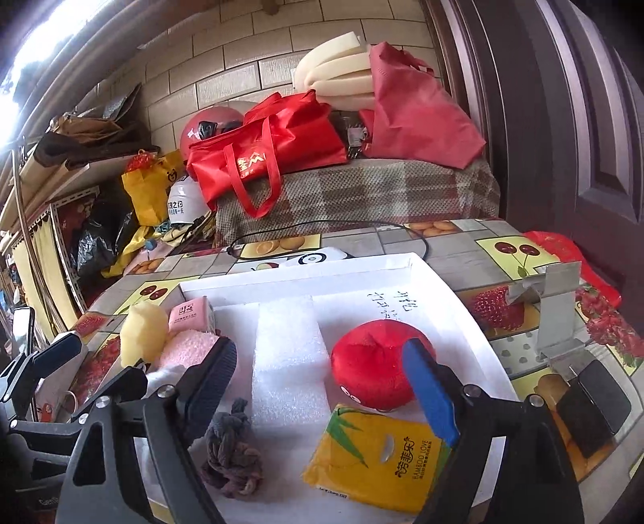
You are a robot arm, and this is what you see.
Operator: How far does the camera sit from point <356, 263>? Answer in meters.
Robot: I'd say 0.276 m.
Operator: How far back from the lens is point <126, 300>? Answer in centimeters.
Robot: Looks like 37.2 cm.
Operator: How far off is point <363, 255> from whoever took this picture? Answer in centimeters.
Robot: Somewhere near 38.1 cm.
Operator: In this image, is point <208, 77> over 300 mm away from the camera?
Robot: Yes.
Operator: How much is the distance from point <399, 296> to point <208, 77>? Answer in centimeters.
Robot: Straight line: 104.3 cm.
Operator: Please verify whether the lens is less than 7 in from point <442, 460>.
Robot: Yes.
